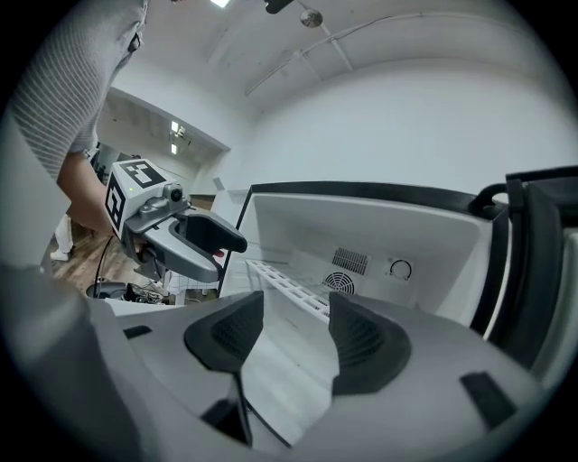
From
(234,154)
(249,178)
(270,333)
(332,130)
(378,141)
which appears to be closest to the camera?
(270,333)

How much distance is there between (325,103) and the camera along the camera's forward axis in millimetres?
1122

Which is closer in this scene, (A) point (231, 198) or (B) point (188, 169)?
(A) point (231, 198)

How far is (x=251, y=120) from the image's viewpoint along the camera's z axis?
2114 mm

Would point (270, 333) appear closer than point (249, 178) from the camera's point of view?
Yes

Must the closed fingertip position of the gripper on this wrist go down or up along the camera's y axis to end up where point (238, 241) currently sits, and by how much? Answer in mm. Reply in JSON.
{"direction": "up", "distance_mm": 35}

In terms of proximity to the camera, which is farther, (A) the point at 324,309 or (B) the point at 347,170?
(B) the point at 347,170

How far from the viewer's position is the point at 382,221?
15.9cm

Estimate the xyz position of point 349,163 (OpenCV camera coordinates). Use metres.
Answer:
(0.375, -0.422, 0.811)

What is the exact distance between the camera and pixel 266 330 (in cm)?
40.4

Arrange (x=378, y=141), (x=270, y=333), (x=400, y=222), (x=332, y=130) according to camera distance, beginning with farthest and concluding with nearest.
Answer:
(x=332, y=130) > (x=378, y=141) > (x=270, y=333) > (x=400, y=222)

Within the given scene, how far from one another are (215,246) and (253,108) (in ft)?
9.937

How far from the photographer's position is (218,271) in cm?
12.0

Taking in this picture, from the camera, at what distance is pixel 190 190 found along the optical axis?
4.447m

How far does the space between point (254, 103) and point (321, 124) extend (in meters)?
2.013

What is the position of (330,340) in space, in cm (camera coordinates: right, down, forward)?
(10.4, 30.5, 30.4)

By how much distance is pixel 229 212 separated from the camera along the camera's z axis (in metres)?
2.080

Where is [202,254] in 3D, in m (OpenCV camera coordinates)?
(-0.089, 0.027, 0.122)

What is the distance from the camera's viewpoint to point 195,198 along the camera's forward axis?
366.0 cm

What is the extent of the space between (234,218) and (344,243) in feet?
6.002

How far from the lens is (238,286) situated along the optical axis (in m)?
0.329

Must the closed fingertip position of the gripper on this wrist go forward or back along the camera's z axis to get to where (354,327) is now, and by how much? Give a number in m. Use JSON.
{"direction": "back", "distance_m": 0.040}

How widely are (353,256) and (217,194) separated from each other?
2.523 m

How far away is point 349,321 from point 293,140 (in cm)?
154.4

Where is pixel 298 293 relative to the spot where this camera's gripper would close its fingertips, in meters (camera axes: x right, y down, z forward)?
(0.019, 0.065, 0.126)

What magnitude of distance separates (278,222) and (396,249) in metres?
0.299

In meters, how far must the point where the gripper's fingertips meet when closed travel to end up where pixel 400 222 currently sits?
0.152
